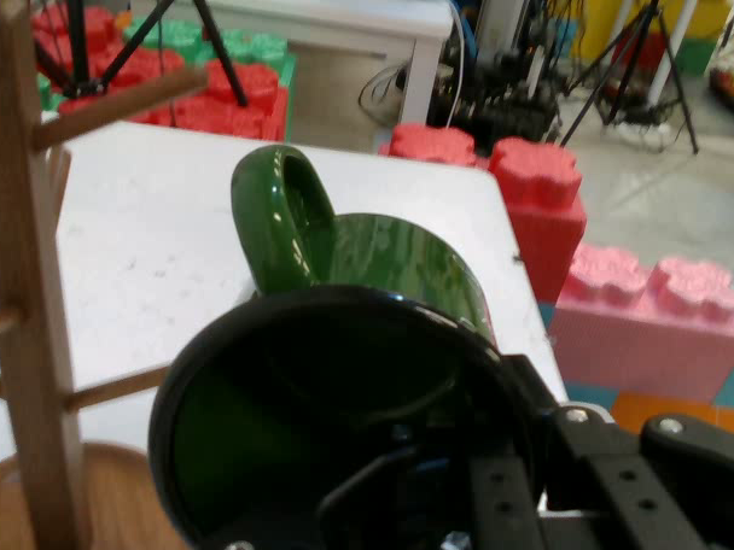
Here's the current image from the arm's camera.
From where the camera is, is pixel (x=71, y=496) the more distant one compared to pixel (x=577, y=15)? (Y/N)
N
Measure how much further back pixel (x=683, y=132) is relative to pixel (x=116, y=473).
7.2 feet more distance.
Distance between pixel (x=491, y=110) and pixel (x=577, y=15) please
It's about 3.5 feet.
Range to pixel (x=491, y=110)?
Estimated at 7.0 feet.
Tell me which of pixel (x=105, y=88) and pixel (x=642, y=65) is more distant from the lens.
The farther one is pixel (x=642, y=65).
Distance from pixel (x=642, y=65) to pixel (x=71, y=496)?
Approximately 9.3 feet.
